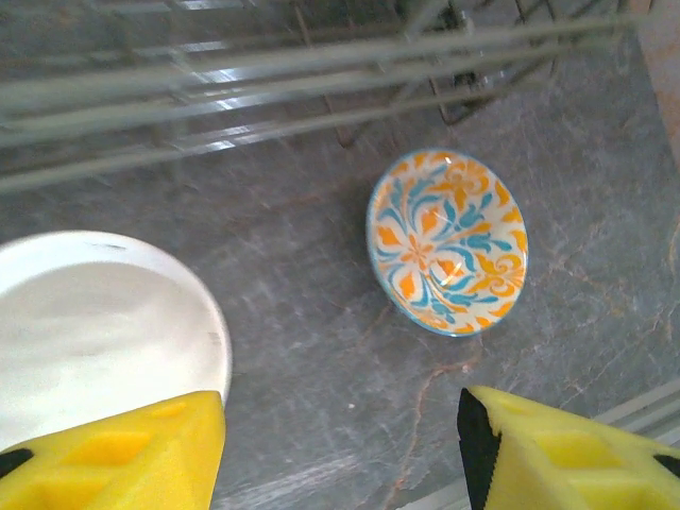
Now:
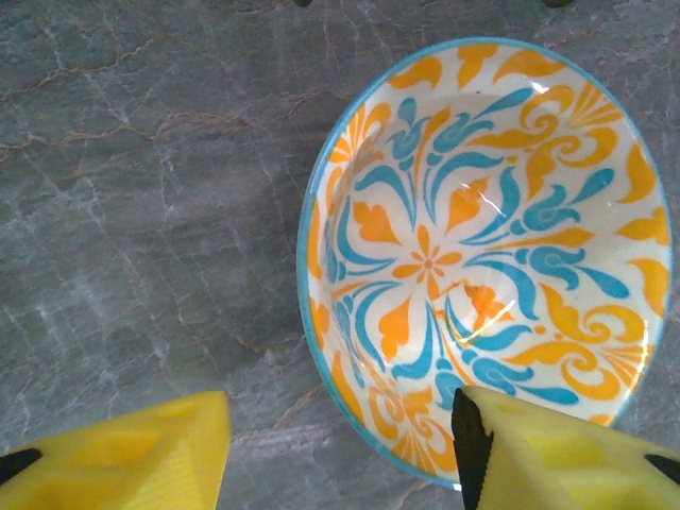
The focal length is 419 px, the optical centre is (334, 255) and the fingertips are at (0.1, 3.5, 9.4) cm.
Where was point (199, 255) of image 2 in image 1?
[308, 263]
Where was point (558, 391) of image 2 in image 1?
[489, 298]
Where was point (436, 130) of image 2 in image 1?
[409, 188]
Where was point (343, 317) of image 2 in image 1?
[382, 282]
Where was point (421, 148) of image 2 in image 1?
[403, 197]
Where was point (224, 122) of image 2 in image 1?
[308, 199]
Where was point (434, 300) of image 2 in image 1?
[423, 270]
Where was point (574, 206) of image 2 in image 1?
[480, 212]
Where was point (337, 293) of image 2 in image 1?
[377, 271]
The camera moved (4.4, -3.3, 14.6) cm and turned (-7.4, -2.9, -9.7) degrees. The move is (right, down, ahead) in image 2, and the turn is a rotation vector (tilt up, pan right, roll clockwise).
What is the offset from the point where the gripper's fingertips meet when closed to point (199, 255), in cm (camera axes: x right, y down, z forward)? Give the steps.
Same point in image 1: (308, 263)
Lens distortion: small
With the camera's turn undone = (308, 263) rotated by (7.4, 2.9, 9.7) degrees = (333, 206)
Parallax in x = 333 - 199 = 134 px
Pixels from centre = 333 - 334 = -1 px
Depth = (focal length * move right - pixels from centre * move ahead) / parallax = (419 * 4.4 - (-1) * 14.6) / 134 = (1843.6 - (-14.6)) / 134 = 1858.2 / 134 = 13.9 cm
Right of the camera = (x - centre x) * depth / focal length = (199 - 334) * 13.9 / 419 = -4.5 cm
Down from the camera = (y - centre y) * depth / focal length = (255 - 255) * 13.9 / 419 = 0.0 cm
From the fingertips = (right, down, depth) - fingertips = (-4.5, 0.0, 13.9) - (0.1, 3.5, 9.4) = (-4.6, -3.5, 4.5) cm
Between the fingers? no
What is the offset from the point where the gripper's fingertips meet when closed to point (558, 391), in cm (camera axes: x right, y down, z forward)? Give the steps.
Same point in image 1: (489, 298)
Lens distortion: small
With the camera's turn undone = (489, 298) rotated by (7.4, 2.9, 9.7) degrees = (507, 272)
Parallax in y = 272 - 391 = -119 px
Pixels from centre = 272 - 255 = 17 px
Depth = (focal length * move down - pixels from centre * move ahead) / parallax = (419 * (-3.3) - 17 * 14.6) / (-119) = (-1382.7 - 248.2) / (-119) = -1630.9 / (-119) = 13.7 cm
Right of the camera = (x - centre x) * depth / focal length = (558 - 334) * 13.7 / 419 = 7.3 cm
Down from the camera = (y - centre y) * depth / focal length = (391 - 255) * 13.7 / 419 = 4.4 cm
From the fingertips = (right, down, depth) - fingertips = (7.3, 4.4, 13.7) - (0.1, 3.5, 9.4) = (7.2, 0.9, 4.3) cm
Between the fingers? no
